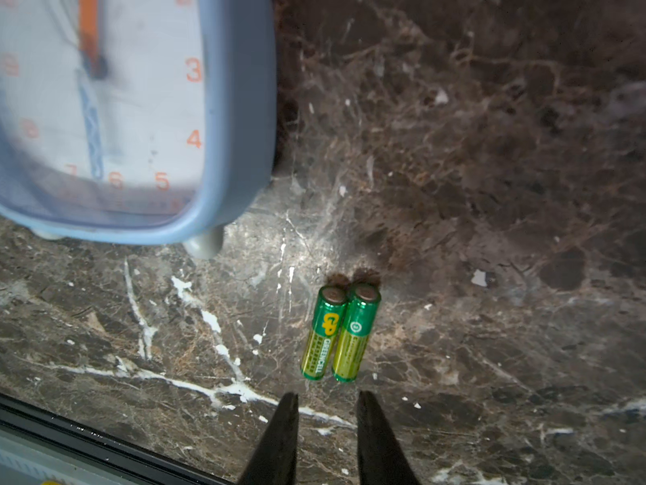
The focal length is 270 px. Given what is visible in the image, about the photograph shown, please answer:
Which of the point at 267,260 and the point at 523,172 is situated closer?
the point at 523,172

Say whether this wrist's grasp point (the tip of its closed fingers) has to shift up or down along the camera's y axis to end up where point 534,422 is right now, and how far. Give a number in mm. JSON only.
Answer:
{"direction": "down", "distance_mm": 34}

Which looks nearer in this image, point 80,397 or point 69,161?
point 69,161

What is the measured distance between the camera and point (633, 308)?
10.6 centimetres

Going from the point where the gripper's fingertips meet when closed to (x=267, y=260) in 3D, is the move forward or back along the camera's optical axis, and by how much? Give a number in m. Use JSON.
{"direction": "forward", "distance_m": 0.038}

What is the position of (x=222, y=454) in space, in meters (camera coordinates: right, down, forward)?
(-0.079, 0.155, 0.209)

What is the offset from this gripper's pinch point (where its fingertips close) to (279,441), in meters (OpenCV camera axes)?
(-0.013, -0.005, -0.025)

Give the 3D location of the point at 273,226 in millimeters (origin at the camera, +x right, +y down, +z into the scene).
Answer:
(-22, -7, 124)

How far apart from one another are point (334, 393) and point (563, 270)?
12.6cm

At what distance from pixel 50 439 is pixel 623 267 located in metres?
0.444

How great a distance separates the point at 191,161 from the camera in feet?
0.265

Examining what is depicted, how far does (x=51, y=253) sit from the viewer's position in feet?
0.523

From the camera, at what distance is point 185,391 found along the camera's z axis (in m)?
0.186

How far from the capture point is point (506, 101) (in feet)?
0.294

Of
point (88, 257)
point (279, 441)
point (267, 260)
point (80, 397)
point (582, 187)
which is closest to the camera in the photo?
point (279, 441)

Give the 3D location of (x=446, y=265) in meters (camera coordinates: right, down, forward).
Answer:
(0.052, 0.009, 0.115)

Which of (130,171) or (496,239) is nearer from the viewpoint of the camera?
(130,171)

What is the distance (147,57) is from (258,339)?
0.126 meters

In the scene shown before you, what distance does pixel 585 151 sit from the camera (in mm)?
90

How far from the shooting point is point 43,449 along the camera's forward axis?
26.3 centimetres

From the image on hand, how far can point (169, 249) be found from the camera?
14.1 centimetres

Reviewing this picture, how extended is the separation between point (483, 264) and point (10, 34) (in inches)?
6.75

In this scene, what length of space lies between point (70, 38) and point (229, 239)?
0.259ft

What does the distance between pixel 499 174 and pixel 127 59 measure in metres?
0.121

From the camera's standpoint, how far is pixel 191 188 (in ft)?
0.268

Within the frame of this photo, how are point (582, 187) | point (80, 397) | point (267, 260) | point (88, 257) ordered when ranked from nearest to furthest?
point (582, 187) → point (267, 260) → point (88, 257) → point (80, 397)

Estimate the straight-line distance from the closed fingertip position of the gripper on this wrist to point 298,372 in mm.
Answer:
68
